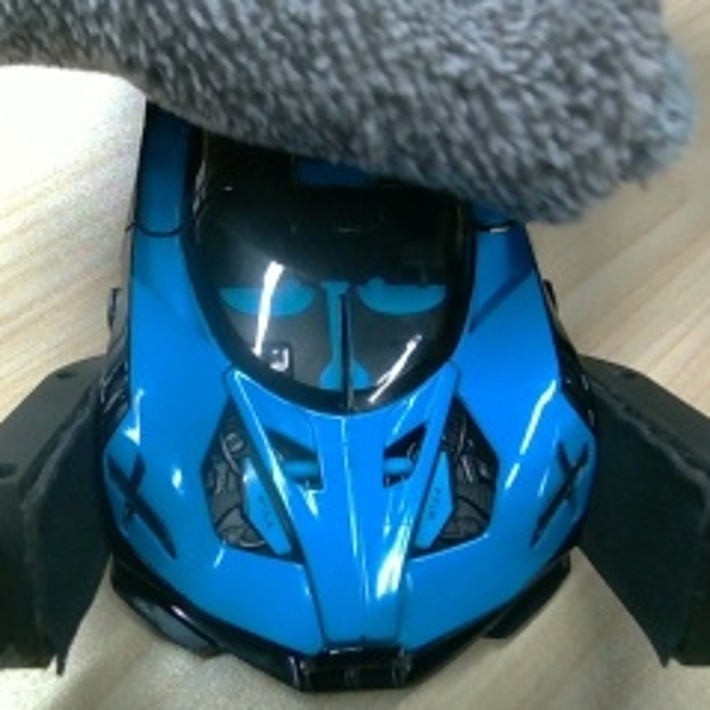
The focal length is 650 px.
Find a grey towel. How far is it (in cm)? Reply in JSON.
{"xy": [509, 102], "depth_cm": 6.7}
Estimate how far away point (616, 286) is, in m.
0.127
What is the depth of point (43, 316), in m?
0.124
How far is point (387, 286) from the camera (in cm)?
8.2
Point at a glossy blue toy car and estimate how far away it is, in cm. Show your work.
Position in the image: (349, 420)
Endpoints: (107, 363), (584, 500)
Size in pixels = sqrt((584 - 107)**2 + (500 - 363)**2) = 496 px
True size ~ 6.0 cm
Distance = focal length * true size / size in pixels = 650 * 6.0 / 496 = 7.9 cm
